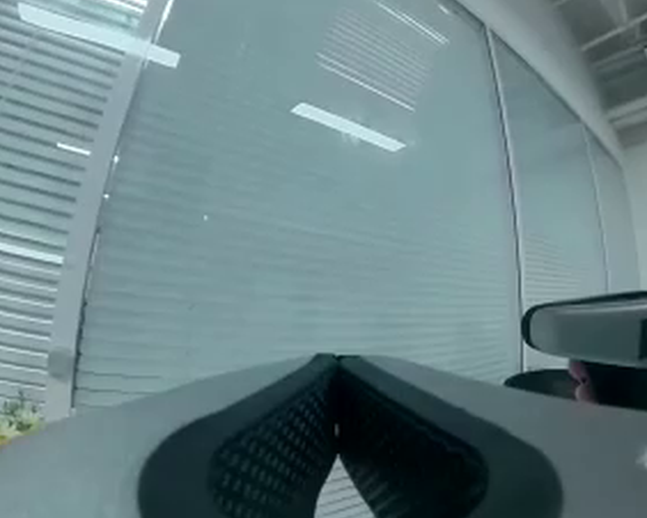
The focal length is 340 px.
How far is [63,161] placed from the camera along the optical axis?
397mm

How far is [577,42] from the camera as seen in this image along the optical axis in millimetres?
2068

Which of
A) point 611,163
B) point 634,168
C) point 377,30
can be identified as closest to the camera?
point 377,30

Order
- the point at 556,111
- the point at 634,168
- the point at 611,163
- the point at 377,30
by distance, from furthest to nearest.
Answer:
the point at 634,168, the point at 611,163, the point at 556,111, the point at 377,30

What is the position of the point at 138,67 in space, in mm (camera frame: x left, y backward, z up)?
(296, -453, 292)

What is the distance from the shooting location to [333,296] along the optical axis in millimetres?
613

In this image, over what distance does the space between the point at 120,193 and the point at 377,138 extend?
0.516 m

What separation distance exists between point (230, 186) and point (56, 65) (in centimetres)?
33.4

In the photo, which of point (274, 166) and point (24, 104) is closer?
point (24, 104)

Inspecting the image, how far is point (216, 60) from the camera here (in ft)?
1.727

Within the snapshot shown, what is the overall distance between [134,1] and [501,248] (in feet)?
3.449

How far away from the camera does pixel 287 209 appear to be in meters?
0.581

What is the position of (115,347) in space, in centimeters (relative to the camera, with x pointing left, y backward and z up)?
(27.3, -42.5, -12.5)

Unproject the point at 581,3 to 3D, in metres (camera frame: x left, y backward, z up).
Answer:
(-1.963, -1.769, 1.824)

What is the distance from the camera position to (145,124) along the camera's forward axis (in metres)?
0.461

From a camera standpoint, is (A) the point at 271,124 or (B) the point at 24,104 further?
(A) the point at 271,124

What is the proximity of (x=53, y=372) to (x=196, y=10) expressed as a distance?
62.2 centimetres

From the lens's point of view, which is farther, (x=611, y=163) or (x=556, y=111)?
(x=611, y=163)

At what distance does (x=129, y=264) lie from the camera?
1.452 ft

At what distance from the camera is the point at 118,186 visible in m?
0.437

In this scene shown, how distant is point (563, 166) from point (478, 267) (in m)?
0.920

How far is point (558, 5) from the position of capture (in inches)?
72.19

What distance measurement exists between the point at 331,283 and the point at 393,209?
21.9 centimetres
